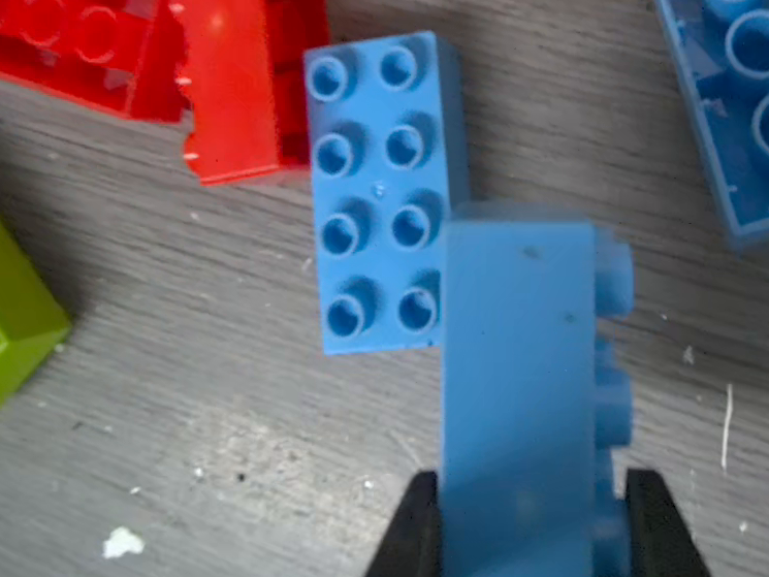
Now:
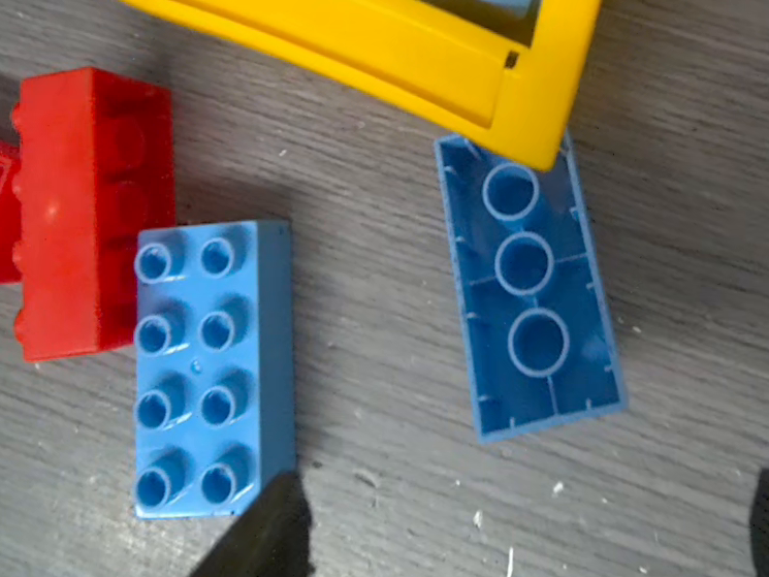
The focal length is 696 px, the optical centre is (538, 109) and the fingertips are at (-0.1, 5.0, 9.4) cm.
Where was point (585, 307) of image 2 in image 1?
out of view
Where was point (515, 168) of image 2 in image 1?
out of view
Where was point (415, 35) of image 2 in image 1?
out of view
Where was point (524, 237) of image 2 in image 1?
[760, 16]
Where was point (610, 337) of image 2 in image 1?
out of view
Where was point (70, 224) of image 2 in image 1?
[238, 34]
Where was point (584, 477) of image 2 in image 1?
out of view
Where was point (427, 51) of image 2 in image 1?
out of view
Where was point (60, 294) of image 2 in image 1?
[233, 110]
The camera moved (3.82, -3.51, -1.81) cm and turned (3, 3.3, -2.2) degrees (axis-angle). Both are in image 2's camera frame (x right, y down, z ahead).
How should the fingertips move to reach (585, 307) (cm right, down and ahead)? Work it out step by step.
Match in image 1: out of view, so can't triangulate
Estimated depth ~ 15.5 cm
Right of the camera ~ 1.1 cm
Down from the camera ~ 4.1 cm
Offset = (right, down, depth) - fingertips = (1.1, 4.1, 15.5) - (-0.1, 5.0, 9.4) = (1.2, -0.9, 6.1) cm
Between the fingers? no
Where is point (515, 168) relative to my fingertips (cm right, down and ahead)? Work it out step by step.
Match in image 1: out of view, so can't triangulate
Estimated depth ~ 16.1 cm
Right of the camera = (x - centre x) * depth / focal length = (515 - 538) * 16.1 / 696 = -0.5 cm
Down from the camera = (y - centre y) * depth / focal length = (168 - 109) * 16.1 / 696 = 1.4 cm
Offset = (right, down, depth) - fingertips = (-0.5, 1.4, 16.1) - (-0.1, 5.0, 9.4) = (-0.4, -3.6, 6.7) cm
Between the fingers? no
